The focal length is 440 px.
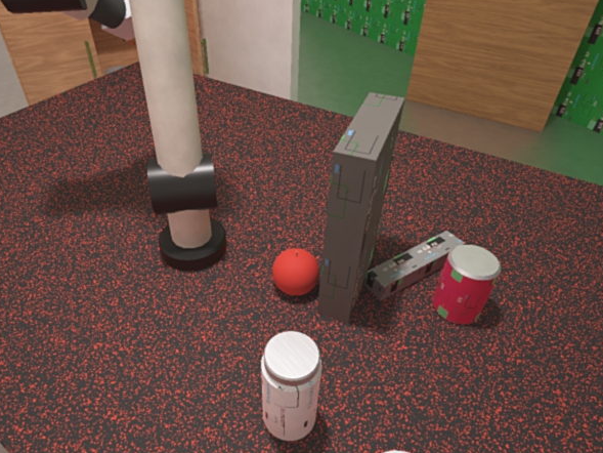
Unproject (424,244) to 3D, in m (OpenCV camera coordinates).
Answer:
(0.219, 0.032, 0.812)

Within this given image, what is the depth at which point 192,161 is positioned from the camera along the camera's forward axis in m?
0.681

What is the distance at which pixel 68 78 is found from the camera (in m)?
1.540

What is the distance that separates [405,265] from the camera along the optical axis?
0.768 m

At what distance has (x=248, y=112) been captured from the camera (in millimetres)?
1272

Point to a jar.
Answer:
[290,384]

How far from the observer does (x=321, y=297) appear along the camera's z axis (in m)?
0.696

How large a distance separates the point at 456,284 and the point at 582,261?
1.079ft

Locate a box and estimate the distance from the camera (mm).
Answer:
(411, 265), 769 mm

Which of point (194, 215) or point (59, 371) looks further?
point (194, 215)

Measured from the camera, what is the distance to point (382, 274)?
0.751 meters

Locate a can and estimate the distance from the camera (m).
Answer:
[466,283], 0.664 m

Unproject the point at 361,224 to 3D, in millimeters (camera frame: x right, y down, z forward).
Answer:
(77, -2, 580)

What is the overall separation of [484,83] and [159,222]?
91.02 inches

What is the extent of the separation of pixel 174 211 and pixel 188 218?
0.093 ft

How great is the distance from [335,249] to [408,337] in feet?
0.650

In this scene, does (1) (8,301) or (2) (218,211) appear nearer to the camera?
(1) (8,301)

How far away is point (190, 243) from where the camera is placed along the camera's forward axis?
77.0 centimetres

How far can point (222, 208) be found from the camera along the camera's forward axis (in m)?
0.924
